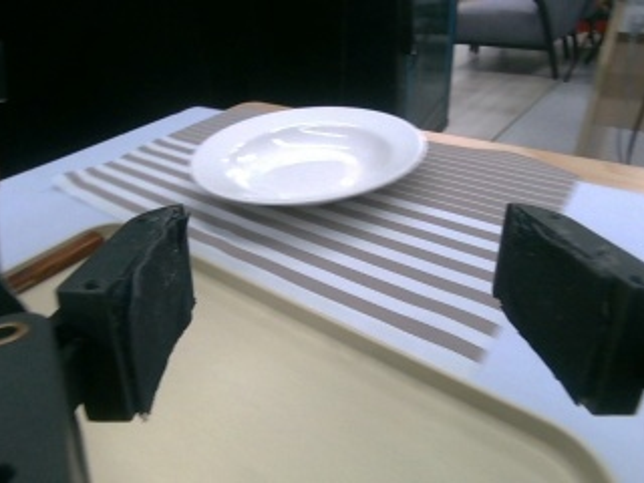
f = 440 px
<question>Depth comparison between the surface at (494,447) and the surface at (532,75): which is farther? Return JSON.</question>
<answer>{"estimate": "surface at (532,75)"}</answer>
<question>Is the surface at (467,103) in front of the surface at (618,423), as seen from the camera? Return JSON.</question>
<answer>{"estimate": false}</answer>
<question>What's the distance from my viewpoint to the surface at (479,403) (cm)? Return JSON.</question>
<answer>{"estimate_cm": 20.5}</answer>
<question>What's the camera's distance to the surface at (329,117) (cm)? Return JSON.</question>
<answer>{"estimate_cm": 47.2}</answer>
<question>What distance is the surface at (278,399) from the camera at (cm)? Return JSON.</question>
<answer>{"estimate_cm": 22.1}</answer>
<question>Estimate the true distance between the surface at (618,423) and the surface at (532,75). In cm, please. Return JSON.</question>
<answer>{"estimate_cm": 332.8}</answer>
